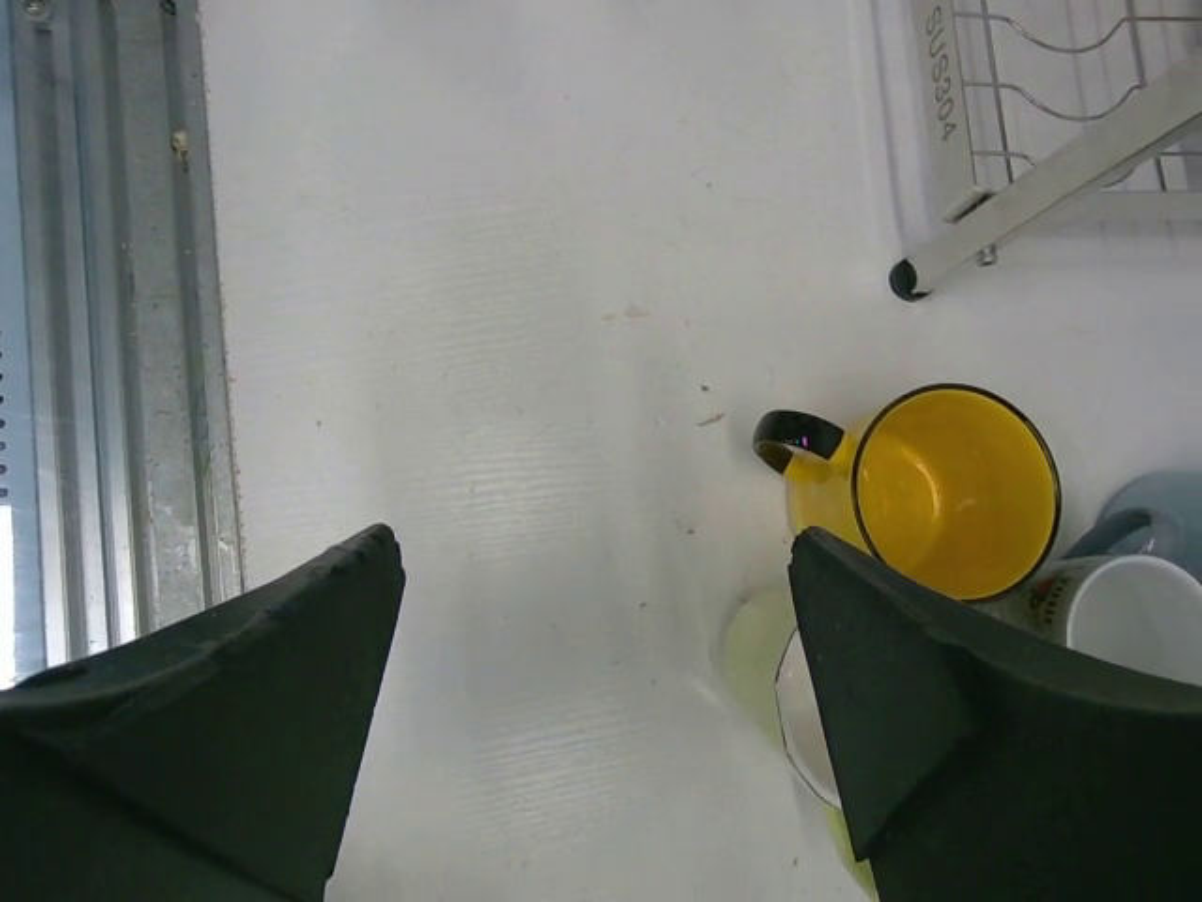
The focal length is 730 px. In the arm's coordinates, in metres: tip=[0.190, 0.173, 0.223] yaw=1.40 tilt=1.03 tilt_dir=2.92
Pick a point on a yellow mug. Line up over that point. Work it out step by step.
Yellow mug: pixel (945, 487)
Going straight down, the gripper lands at: (562, 553)
Error right in the image ≈ 0.189 m
Error up in the image ≈ 0.033 m
Image right, in the arm's axes = (cos(yaw), sin(yaw)) = (cos(1.40), sin(1.40)) = (0.170, 0.985)
Image up, in the arm's axes = (-sin(yaw), cos(yaw)) = (-0.985, 0.170)
Move = error right * image right + error up * image up = 0.189 * (0.170, 0.985) + 0.033 * (-0.985, 0.170) = (0.000, 0.192) m
New position = tip + move = (0.190, 0.173) + (0.000, 0.192) = (0.190, 0.365) m
Distance to move = sqrt(0.000^2 + 0.192^2) = 0.192 m
Lined up before moving (within 0.02 m)? 0.192 >= 0.02, so no
